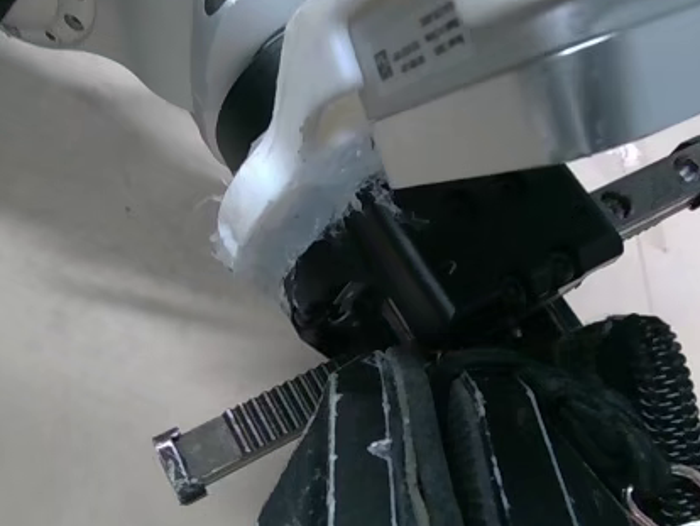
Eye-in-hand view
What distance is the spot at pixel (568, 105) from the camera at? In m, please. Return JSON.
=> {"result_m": 0.067}
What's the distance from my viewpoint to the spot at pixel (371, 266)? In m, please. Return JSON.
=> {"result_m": 0.120}
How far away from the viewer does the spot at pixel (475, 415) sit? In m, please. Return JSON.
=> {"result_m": 0.074}
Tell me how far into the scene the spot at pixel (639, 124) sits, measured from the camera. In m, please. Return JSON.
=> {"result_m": 0.066}
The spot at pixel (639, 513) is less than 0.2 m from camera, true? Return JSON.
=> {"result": true}
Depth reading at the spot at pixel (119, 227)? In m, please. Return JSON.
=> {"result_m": 0.217}
